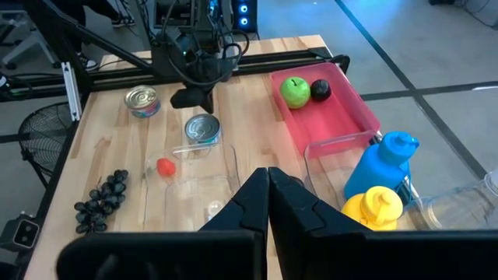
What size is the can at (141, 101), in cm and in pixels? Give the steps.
Real size ≈ 8.7 cm
Opposite edges: (135, 87), (149, 116)
Size in pixels = √((149 - 135)² + (116 - 87)²) = 32 px
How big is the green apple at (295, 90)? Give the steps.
Real size ≈ 7.7 cm
Opposite edges: (289, 78), (303, 105)
Size in pixels = √((303 - 289)² + (105 - 78)²) = 30 px
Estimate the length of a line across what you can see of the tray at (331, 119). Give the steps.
Real size ≈ 19.6 cm
Opposite edges: (282, 115), (355, 92)
Size in pixels = √((355 - 282)² + (115 - 92)²) = 77 px
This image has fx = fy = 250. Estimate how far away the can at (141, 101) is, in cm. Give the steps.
Distance from the camera = focal length · real size / size in pixels = 250 · 8.7 / 32 = 68.0 cm
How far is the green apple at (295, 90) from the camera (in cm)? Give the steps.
Distance from the camera = focal length · real size / size in pixels = 250 · 7.7 / 30 = 64.2 cm
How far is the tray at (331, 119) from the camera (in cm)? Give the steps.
Distance from the camera = focal length · real size / size in pixels = 250 · 19.6 / 77 = 63.6 cm
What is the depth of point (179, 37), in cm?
45.4
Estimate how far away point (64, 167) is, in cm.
57.9
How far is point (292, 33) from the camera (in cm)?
262.6
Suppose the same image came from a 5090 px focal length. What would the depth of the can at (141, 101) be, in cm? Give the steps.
Distance from the camera = focal length · real size / size in pixels = 5090 · 8.7 / 32 = 1383.8 cm
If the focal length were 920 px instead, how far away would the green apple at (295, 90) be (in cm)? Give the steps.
Distance from the camera = focal length · real size / size in pixels = 920 · 7.7 / 30 = 236.1 cm
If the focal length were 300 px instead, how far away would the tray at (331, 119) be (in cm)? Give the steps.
Distance from the camera = focal length · real size / size in pixels = 300 · 19.6 / 77 = 76.4 cm
